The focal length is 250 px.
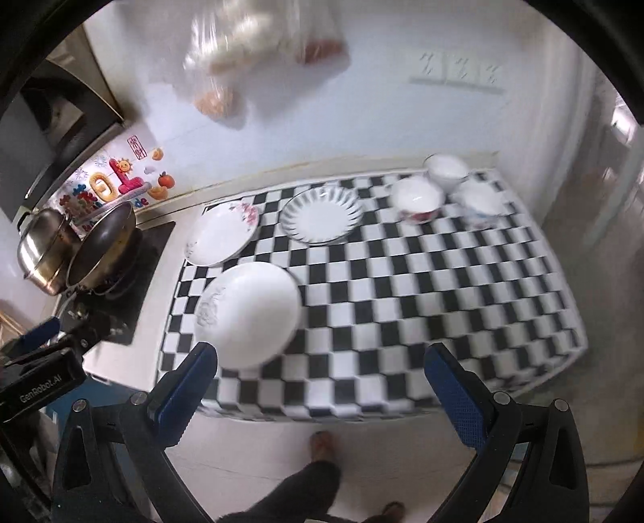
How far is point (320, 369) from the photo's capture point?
36.5 cm

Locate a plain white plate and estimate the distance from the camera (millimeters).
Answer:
(248, 314), 436 millimeters

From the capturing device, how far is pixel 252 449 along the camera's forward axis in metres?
0.935

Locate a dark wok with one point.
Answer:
(105,237)

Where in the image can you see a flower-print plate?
[221,233]

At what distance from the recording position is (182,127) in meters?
0.472

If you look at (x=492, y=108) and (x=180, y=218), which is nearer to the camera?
(x=492, y=108)

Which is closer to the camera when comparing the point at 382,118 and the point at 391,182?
the point at 382,118

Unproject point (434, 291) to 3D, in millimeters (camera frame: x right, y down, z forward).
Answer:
(199, 29, 399)

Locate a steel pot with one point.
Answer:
[40, 250]

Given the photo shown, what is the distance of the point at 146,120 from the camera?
427mm

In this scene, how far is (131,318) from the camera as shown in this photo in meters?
0.486

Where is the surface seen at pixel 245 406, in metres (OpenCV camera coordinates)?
(-0.121, 0.212, 0.348)

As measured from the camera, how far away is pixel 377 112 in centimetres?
47.4

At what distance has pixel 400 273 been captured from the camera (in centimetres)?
43.1

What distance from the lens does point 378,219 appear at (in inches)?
20.15

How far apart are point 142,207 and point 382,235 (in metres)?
0.788

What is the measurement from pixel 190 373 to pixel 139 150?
73.3 centimetres

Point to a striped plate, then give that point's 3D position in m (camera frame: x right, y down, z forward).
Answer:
[321,215], at (0.003, -0.131, 0.545)

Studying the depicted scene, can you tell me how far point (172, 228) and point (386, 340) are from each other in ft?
2.157

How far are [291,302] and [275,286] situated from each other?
0.050 metres

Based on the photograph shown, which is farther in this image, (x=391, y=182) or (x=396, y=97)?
(x=391, y=182)

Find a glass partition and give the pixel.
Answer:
(604, 201)
